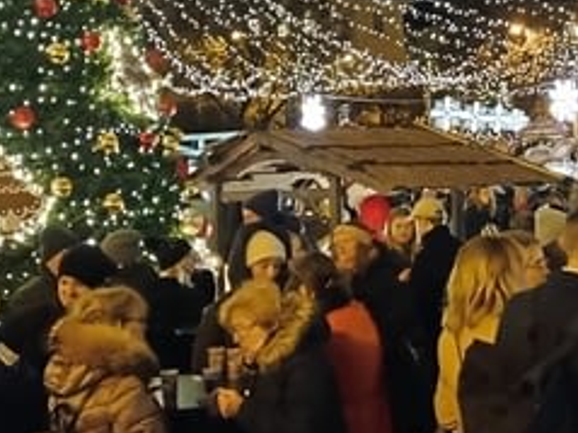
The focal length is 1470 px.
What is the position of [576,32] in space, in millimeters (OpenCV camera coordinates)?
(9006, -5756, 45419)

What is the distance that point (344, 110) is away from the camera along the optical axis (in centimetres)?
4791

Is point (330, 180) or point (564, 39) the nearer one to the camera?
point (330, 180)

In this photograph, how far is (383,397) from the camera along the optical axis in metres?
5.95

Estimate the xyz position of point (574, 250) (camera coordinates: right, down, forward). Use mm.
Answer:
(888, 108, 4543)

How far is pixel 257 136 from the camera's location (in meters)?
12.6

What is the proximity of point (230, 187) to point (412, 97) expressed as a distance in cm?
4006

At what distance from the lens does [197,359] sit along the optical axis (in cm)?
674

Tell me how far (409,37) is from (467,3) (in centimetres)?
572

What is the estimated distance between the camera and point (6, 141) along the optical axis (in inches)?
488

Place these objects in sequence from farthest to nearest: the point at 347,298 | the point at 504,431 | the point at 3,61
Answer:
1. the point at 3,61
2. the point at 347,298
3. the point at 504,431

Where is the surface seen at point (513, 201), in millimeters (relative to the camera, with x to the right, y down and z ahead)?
(2727, -171, 17745)

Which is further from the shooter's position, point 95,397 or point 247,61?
point 247,61

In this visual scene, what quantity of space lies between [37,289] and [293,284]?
4.32ft

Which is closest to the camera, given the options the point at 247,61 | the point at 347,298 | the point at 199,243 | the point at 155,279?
the point at 347,298

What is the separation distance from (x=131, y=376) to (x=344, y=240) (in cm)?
343

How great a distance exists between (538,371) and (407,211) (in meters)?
8.50

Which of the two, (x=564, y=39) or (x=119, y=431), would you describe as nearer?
(x=119, y=431)

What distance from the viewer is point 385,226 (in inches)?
450

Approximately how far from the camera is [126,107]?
13.1m

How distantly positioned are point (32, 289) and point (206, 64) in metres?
41.0

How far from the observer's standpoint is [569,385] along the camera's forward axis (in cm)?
441

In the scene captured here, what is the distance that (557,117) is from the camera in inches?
1934
